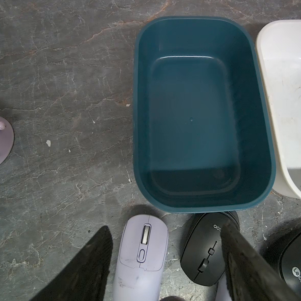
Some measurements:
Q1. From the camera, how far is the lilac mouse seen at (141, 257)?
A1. 19.8 cm

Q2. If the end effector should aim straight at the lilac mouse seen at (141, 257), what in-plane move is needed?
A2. left 3.0 cm, then down 11.3 cm

